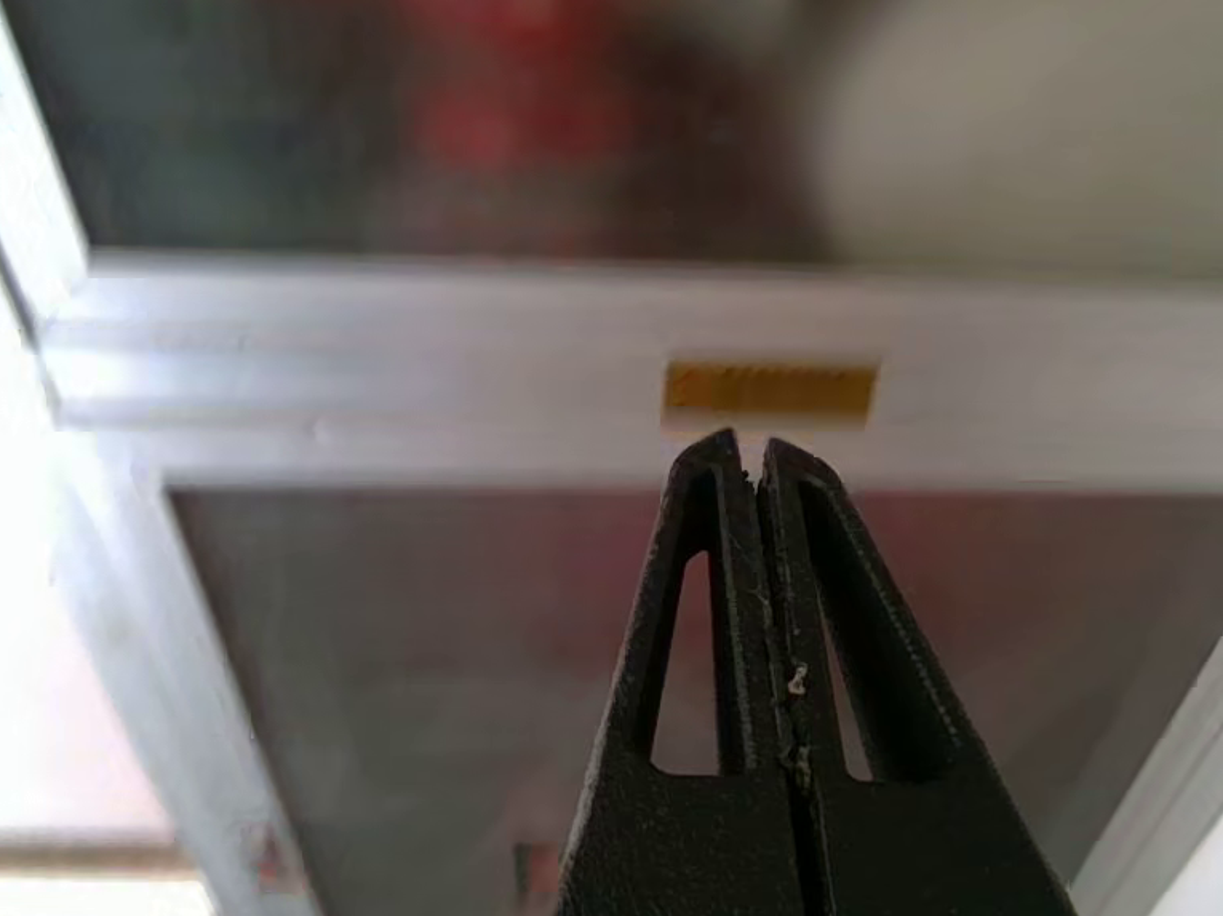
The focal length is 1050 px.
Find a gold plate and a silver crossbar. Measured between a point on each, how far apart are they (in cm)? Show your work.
Gold plate: pixel (771, 390), depth ~ 46.1 cm
Silver crossbar: pixel (437, 354), depth ~ 44.6 cm
Difference in the image plane ~ 14.4 cm
Depth difference = 46.1 - 44.6 = 1.5 cm
Straight-line distance = sqrt(difference in the image plane**2 + depth difference**2) = sqrt(14.4**2 + 1.5**2) = 14.5 cm
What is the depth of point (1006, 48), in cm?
37.3
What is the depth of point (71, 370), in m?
0.446
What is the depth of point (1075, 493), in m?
0.507
